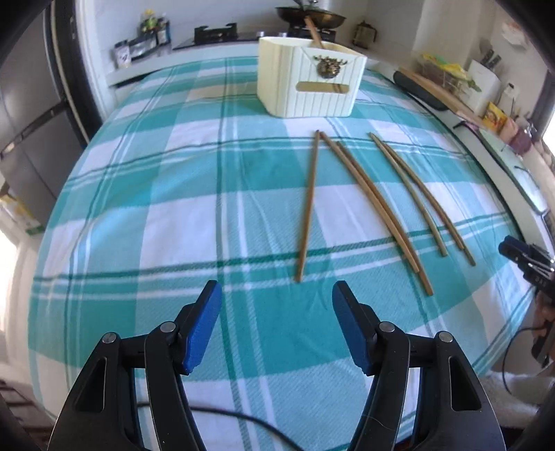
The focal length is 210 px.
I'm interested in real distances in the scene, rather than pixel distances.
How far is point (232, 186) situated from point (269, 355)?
169 millimetres

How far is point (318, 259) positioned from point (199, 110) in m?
0.323

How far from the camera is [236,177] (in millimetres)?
232

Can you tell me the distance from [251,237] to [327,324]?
0.328 ft

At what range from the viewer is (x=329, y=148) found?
27.6cm

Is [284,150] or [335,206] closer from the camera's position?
[335,206]

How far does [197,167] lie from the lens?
238 mm

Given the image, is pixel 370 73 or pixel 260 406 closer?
pixel 260 406

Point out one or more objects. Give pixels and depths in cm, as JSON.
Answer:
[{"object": "checked tablecloth", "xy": [194, 194], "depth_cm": 21.5}, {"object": "cream ribbed utensil holder", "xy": [309, 87], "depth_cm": 27.2}]

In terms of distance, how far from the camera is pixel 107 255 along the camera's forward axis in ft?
0.551

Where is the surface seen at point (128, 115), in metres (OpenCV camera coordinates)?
(-0.309, -0.241, 0.324)

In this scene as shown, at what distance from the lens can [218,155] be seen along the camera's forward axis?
0.822 ft

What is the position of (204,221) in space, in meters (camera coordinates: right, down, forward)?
(-0.068, -0.008, 0.199)

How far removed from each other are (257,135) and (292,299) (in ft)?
0.734

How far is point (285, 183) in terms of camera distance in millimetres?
233

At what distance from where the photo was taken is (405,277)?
0.588ft

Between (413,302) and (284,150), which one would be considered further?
(284,150)

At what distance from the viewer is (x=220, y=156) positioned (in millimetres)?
249
